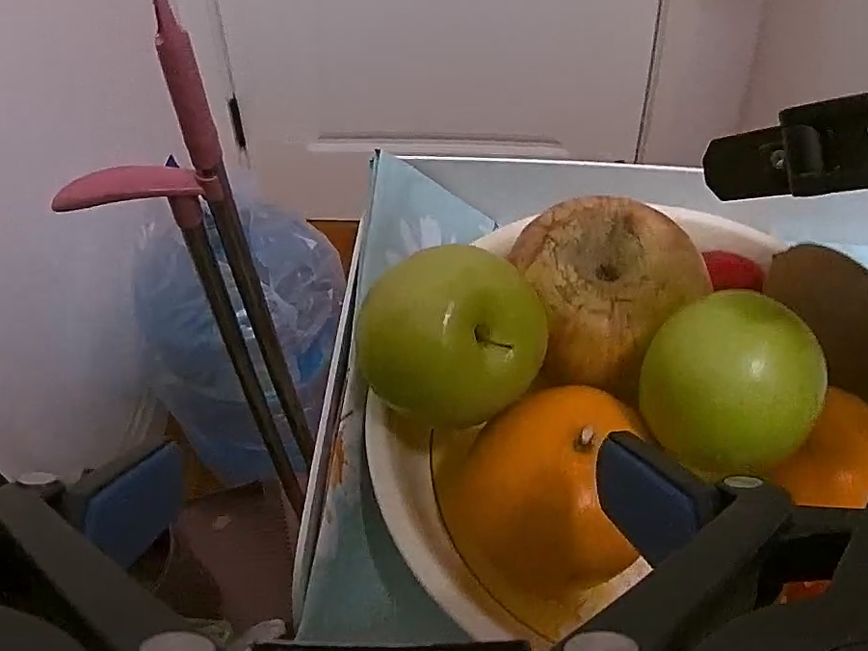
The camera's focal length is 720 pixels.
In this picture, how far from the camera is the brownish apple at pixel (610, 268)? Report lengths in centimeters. Its depth is about 21.6 centimeters.
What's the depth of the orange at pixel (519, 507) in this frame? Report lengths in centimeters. The camera is 18.0 centimeters from the orange at pixel (519, 507).
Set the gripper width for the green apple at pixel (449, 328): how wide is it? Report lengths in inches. Something like 2.1 inches.
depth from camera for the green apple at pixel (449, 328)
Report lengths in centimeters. Close to 18.7 centimeters.
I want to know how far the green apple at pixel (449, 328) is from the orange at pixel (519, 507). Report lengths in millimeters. Roughly 51 millimeters in a straight line.
